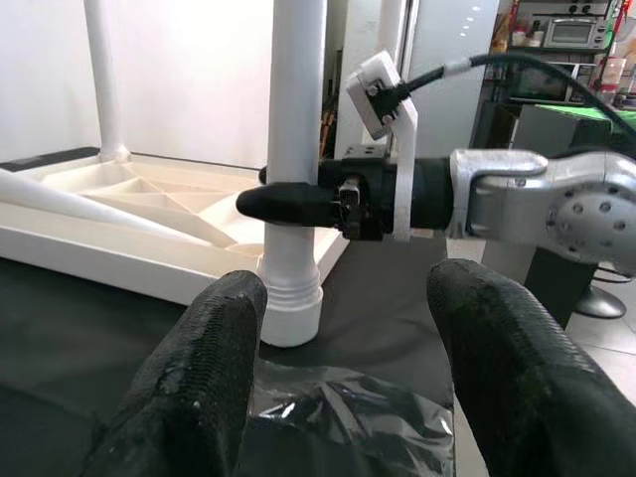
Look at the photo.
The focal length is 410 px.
Check which of pixel (x=385, y=322) and the held leg at (x=297, y=148) is farther from the camera. Answer in a sentence.
Answer:
When pixel (x=385, y=322) and the held leg at (x=297, y=148) are compared by camera distance, the farther is pixel (x=385, y=322).
Check which of pixel (x=482, y=384) and pixel (x=464, y=266) is farther from the camera. Answer in a sentence.
Answer:
When pixel (x=482, y=384) and pixel (x=464, y=266) are compared by camera distance, the farther is pixel (x=464, y=266).
Check which of pixel (x=154, y=211) and pixel (x=283, y=351) is farther from the camera. Answer in a sentence.
Answer:
When pixel (x=154, y=211) and pixel (x=283, y=351) are compared by camera distance, the farther is pixel (x=154, y=211).
In this picture, how far from the camera is pixel (x=298, y=310)? [cm] Roughly is fine. Answer in a sentence.
Answer:
The z-distance from the camera to pixel (x=298, y=310) is 30 cm.
What distance separates pixel (x=371, y=209) from the camera? [cm] Roughly is fine. Answer in a sentence.
Answer:
In this image, the depth of pixel (x=371, y=209) is roughly 27 cm.
What's the length of the vector from the held leg at (x=297, y=148) to pixel (x=283, y=351)? [cm] Roughly is fine. Answer in a sentence.
Answer:
distance from the held leg at (x=297, y=148) to pixel (x=283, y=351) is roughly 15 cm
how far is it pixel (x=464, y=266) to pixel (x=298, y=310)
[cm] Roughly is fine. Answer in a sentence.
Answer:
Between pixel (x=464, y=266) and pixel (x=298, y=310), the distance is 22 cm.
